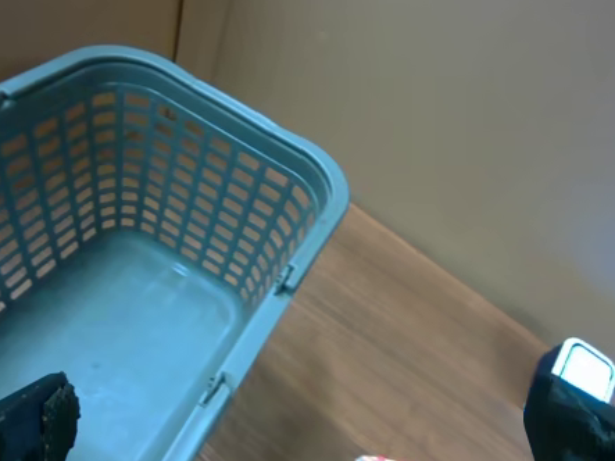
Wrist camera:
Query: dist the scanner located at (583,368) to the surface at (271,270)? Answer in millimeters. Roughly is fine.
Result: 507
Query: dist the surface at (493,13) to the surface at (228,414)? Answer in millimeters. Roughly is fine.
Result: 616
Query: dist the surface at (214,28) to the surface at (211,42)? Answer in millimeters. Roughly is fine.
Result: 27
